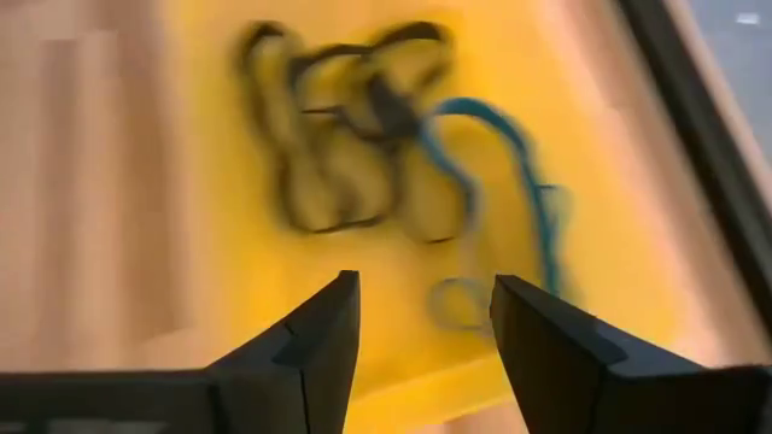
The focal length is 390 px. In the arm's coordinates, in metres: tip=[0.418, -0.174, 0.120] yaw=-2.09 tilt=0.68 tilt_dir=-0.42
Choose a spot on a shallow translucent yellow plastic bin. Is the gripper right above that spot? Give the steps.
Shallow translucent yellow plastic bin: pixel (430, 377)
Where the gripper would land: (428, 316)
Offset right in the picture ≈ 0.000 m
Offset up in the picture ≈ -0.032 m
Picture right, in the arm's axes = (cos(yaw), sin(yaw)) = (cos(-2.09), sin(-2.09)) = (-0.496, -0.868)
Picture up, in the arm's axes = (-sin(yaw), cos(yaw)) = (0.868, -0.496)
Move = offset right × picture right + offset up × picture up = 0.000 × (-0.496, -0.868) + (-0.032) × (0.868, -0.496) = (-0.028, 0.016) m
Target = tip + move = (0.418, -0.174) + (-0.028, 0.016) = (0.390, -0.158) m
Length of the move = √((-0.028)² + 0.016²) = 0.032 m
Lined up (within 0.02 m)? 0.032 ≥ 0.02, so no
